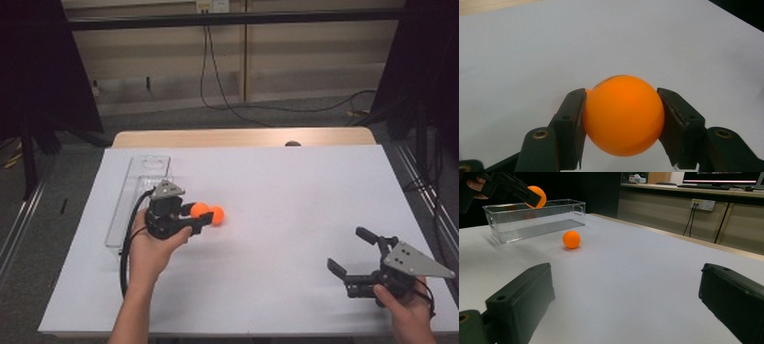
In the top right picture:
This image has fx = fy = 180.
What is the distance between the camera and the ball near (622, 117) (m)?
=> Close to 0.070 m.
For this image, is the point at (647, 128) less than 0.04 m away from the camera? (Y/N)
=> N
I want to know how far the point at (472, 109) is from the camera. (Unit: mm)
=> About 190 mm.
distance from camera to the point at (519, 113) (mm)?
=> Approximately 198 mm.
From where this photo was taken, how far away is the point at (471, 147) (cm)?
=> It's 16.7 cm away.
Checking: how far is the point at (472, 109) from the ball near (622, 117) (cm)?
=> Close to 19.8 cm.
